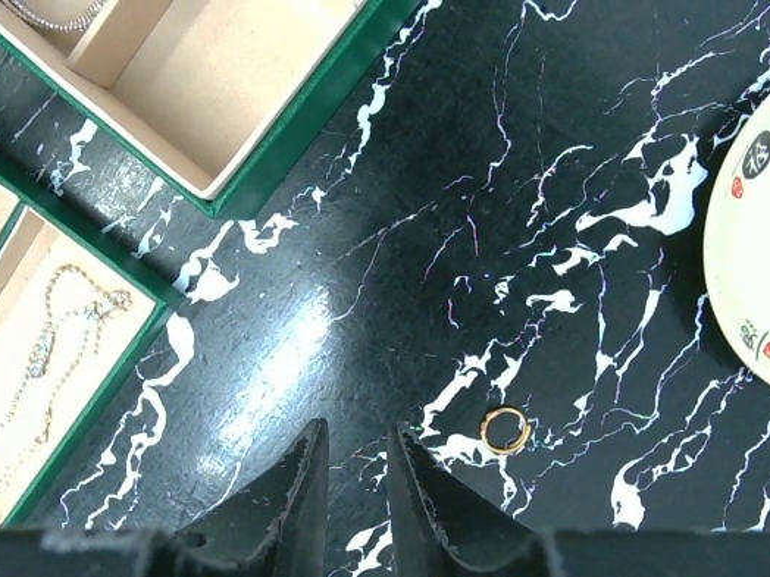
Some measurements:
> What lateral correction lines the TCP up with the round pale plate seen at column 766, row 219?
Right: 16.9 cm.
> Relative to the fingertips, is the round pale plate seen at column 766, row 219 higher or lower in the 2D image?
Higher.
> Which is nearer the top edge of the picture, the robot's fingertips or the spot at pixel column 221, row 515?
The robot's fingertips.
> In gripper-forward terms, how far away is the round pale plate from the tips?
11.4 cm.
